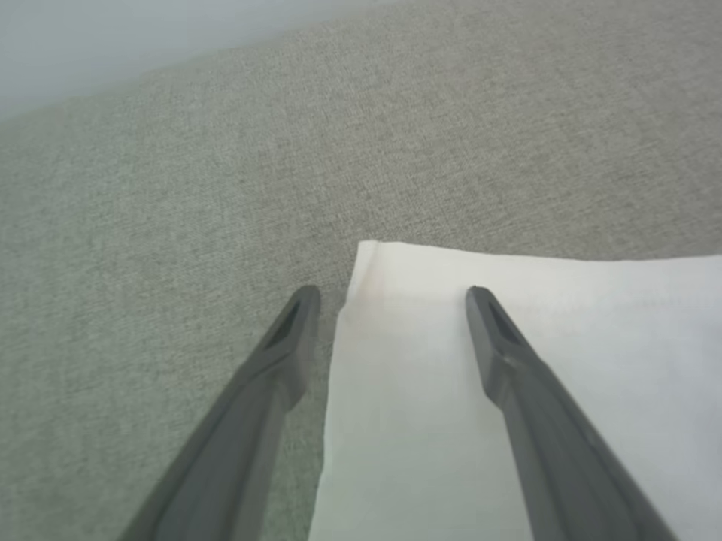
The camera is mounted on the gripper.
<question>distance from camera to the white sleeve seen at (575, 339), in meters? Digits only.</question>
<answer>0.101</answer>
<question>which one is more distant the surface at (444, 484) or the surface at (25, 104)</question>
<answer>surface at (25, 104)</answer>
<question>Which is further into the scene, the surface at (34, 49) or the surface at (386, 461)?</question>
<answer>surface at (34, 49)</answer>
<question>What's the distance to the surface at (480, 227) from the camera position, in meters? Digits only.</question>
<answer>0.123</answer>
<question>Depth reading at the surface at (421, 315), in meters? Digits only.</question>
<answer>0.112</answer>
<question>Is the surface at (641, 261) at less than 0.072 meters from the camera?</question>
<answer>no</answer>
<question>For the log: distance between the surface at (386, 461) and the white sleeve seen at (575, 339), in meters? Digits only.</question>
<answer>0.062</answer>
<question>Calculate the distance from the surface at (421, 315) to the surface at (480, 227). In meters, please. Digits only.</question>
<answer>0.037</answer>
